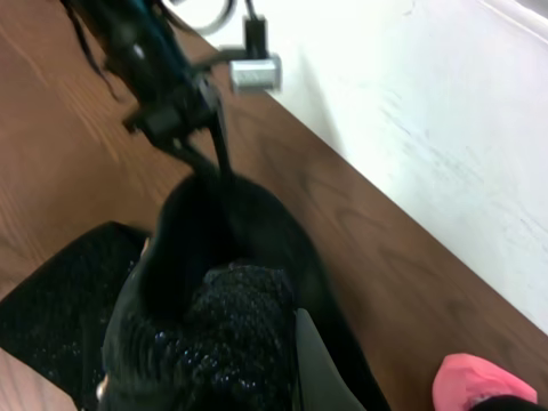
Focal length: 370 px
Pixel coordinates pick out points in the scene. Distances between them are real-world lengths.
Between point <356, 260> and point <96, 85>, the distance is 22.8 inches.
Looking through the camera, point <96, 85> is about 27.7 inches away.
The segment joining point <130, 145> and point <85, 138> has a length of 3.0 inches.
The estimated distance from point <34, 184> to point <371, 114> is 21.8 inches.
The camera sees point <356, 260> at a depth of 24.2 inches.
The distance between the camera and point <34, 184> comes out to 22.3 inches.
